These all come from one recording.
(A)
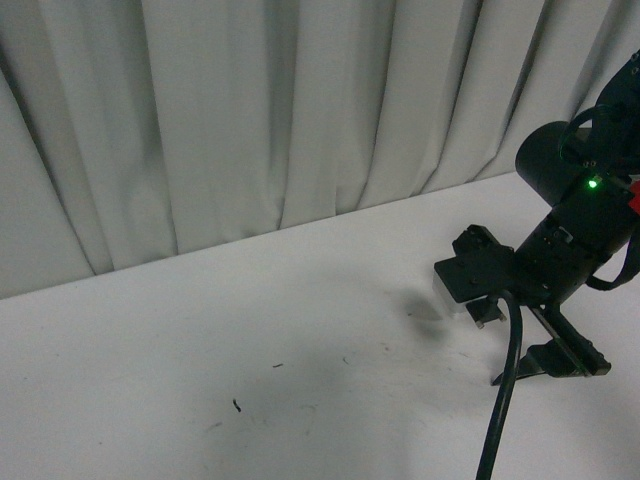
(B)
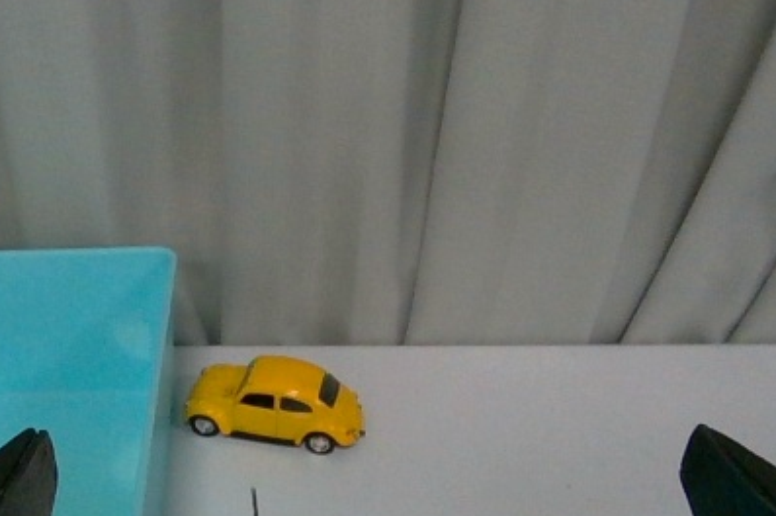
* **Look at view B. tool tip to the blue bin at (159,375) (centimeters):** 27
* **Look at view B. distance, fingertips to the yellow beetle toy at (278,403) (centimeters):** 35
